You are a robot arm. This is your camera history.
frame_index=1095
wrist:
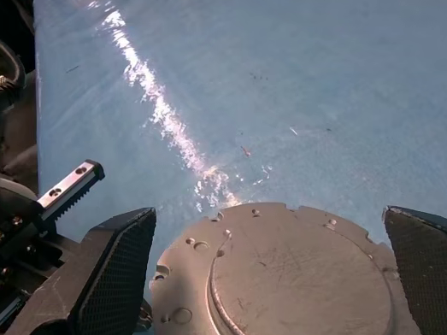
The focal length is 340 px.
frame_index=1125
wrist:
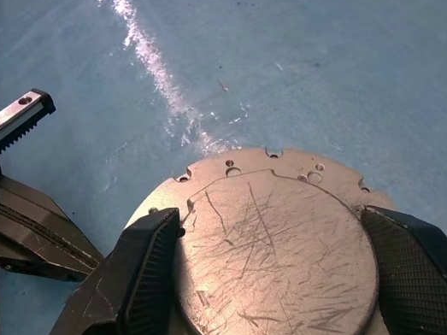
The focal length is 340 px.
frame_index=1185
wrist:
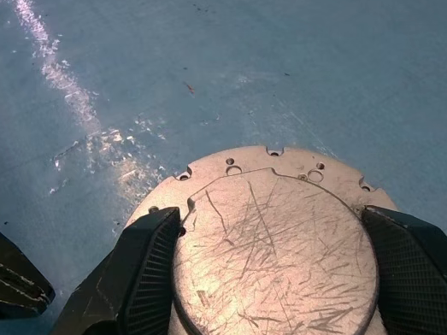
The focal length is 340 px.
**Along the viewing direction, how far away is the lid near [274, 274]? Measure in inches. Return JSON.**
{"answer_in": 3.4}

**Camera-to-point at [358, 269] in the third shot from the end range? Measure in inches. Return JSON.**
{"answer_in": 3.4}

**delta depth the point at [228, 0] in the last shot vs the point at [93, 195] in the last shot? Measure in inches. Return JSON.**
{"answer_in": 3.9}

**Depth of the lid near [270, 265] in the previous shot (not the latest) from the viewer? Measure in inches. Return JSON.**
{"answer_in": 3.5}

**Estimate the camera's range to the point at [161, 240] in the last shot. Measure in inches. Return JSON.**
{"answer_in": 3.4}

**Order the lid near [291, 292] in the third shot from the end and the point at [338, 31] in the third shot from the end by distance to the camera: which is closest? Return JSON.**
{"answer": "lid near [291, 292] in the third shot from the end"}

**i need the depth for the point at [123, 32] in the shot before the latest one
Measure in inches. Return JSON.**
{"answer_in": 11.3}

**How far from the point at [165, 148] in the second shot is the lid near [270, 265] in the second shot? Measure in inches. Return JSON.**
{"answer_in": 5.2}

